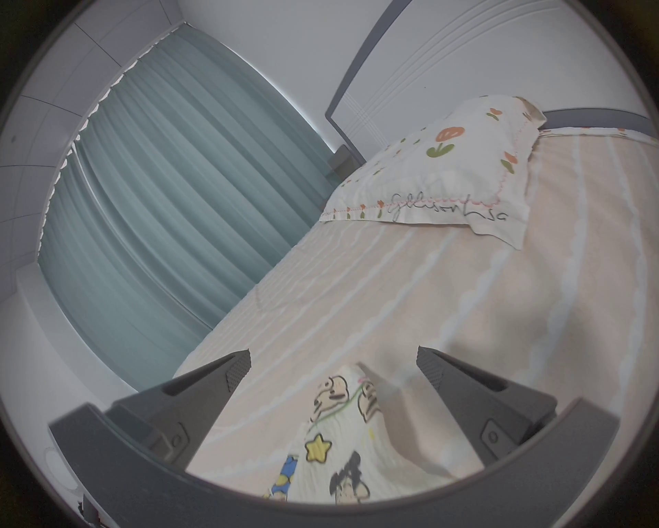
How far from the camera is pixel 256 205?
1.157 meters

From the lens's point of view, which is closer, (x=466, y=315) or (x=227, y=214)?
(x=466, y=315)

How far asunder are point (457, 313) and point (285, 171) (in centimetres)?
133.8

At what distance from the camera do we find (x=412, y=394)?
11.5cm

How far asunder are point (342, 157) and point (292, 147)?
410mm

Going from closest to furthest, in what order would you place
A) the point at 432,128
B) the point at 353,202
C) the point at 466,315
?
the point at 466,315, the point at 432,128, the point at 353,202

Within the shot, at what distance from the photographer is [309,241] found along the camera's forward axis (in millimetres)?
773

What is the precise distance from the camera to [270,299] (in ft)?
1.832

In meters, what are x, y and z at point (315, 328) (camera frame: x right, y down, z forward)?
(-0.022, 0.102, 0.276)

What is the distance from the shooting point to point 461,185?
16.4 cm

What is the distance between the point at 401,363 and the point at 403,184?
10.22 inches

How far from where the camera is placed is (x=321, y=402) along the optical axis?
14.3cm

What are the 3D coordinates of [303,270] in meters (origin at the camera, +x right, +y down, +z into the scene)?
(-0.078, 0.016, 0.535)

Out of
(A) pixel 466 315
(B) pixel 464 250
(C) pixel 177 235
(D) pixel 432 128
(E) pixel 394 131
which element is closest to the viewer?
(A) pixel 466 315

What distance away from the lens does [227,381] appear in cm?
6.5

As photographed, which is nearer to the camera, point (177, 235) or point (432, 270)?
point (432, 270)

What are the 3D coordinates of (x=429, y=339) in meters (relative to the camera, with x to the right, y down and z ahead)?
(0.091, 0.067, 0.139)

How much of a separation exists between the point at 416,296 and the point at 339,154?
1146 millimetres

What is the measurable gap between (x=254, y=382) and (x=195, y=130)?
154.4 cm

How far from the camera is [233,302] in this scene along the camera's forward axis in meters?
1.266

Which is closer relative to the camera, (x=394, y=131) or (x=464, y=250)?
(x=464, y=250)

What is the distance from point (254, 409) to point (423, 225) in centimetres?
39.7

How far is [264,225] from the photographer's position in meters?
1.204
